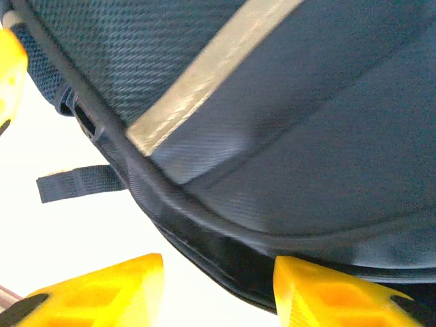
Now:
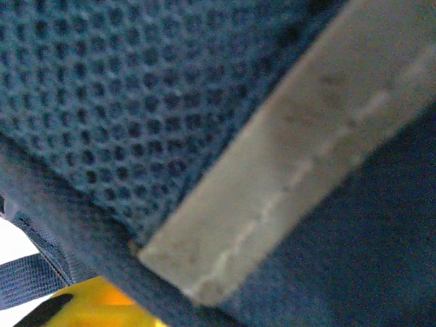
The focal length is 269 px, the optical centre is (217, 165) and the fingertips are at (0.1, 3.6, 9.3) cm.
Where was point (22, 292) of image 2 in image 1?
[95, 188]
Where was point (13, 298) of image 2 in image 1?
[90, 188]
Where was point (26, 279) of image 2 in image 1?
[99, 180]
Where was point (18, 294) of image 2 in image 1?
[93, 187]
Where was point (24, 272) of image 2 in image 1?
[98, 174]
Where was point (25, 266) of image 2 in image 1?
[99, 170]
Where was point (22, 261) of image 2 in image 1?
[98, 167]
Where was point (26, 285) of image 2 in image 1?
[99, 184]
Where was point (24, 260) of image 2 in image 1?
[99, 167]
